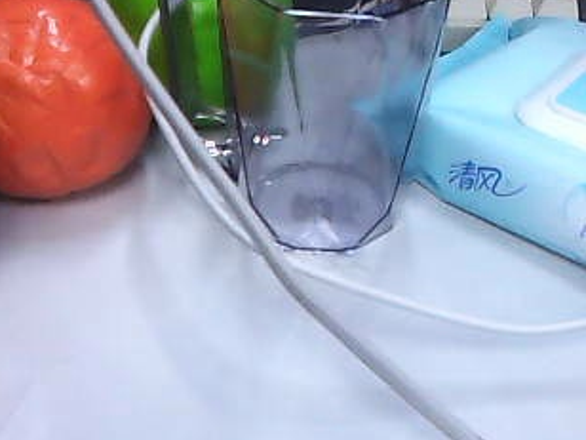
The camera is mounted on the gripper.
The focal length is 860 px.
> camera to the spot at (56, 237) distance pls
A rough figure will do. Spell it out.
thirty-four centimetres
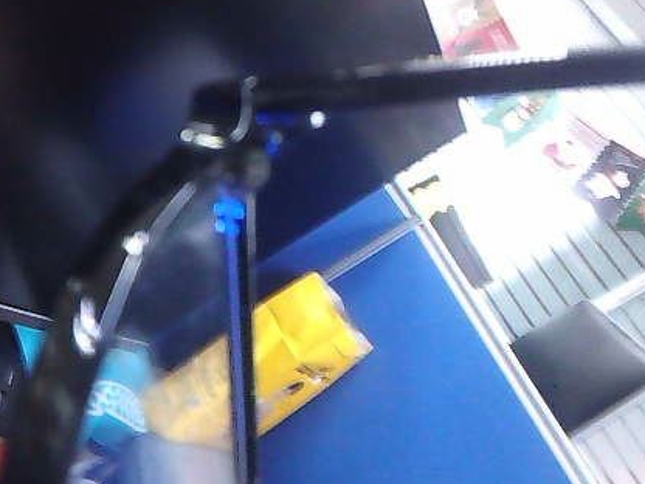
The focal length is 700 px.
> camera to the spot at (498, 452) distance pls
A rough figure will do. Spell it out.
seventy-eight centimetres
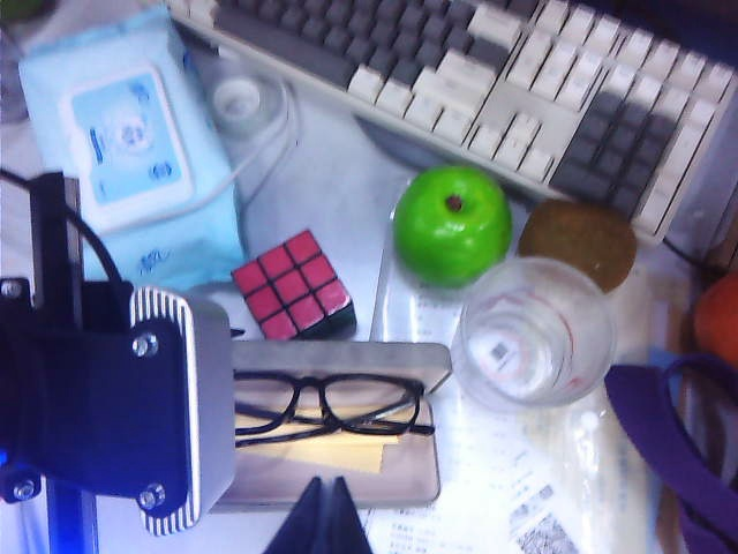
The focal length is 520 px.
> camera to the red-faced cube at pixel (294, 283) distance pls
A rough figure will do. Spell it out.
thirty-two centimetres
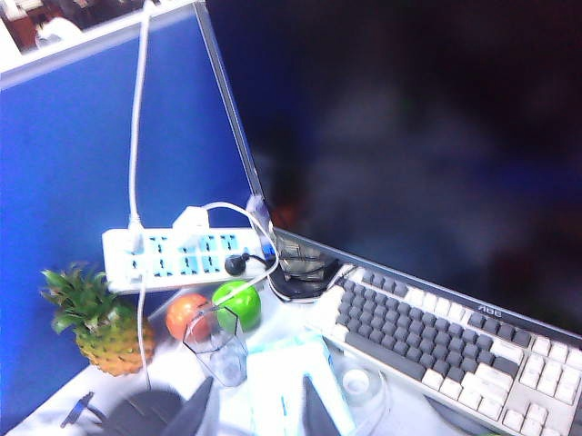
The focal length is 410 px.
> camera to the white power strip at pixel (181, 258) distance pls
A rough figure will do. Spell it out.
sixty-nine centimetres
